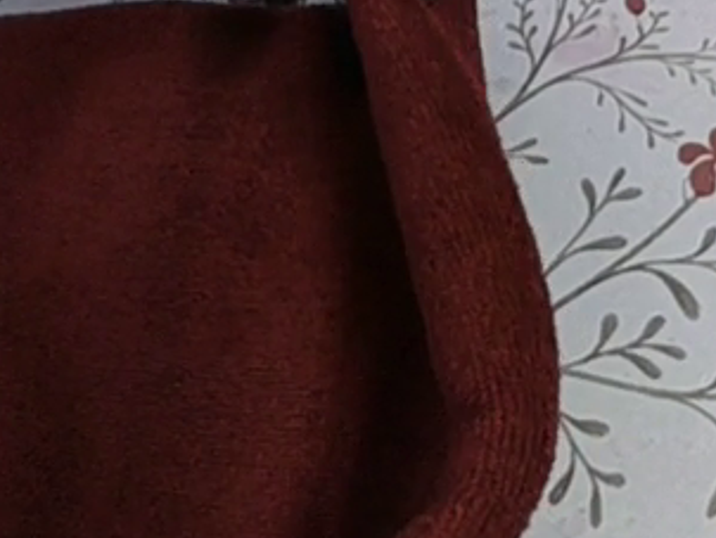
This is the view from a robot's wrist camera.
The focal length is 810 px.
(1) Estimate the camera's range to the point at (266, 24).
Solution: 17.4 centimeters
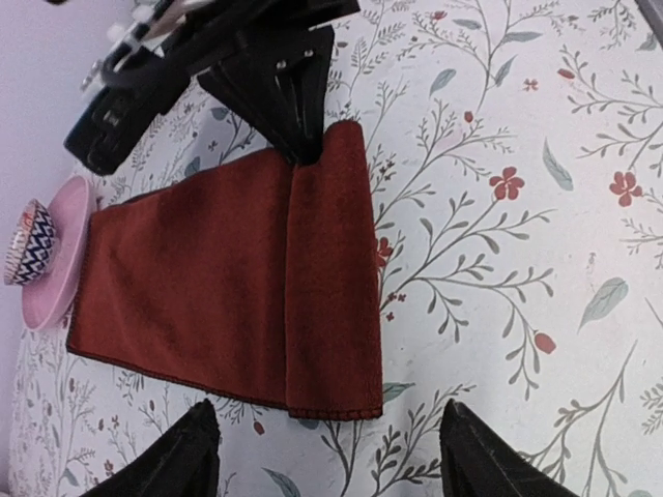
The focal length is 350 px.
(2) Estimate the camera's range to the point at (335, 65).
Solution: 24.5 centimeters
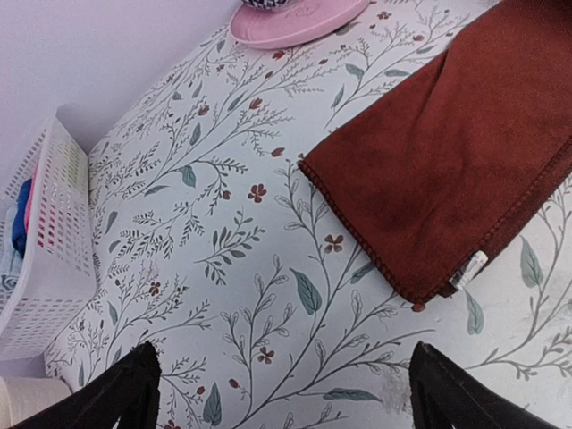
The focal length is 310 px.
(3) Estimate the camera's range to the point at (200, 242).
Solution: 25.0 centimeters
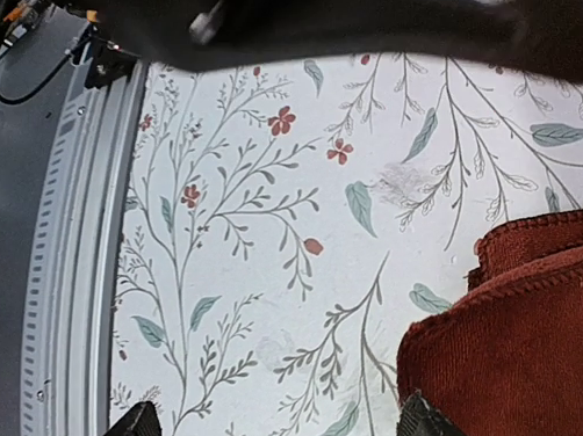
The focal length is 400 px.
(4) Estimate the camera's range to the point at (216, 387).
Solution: 20.9 centimeters
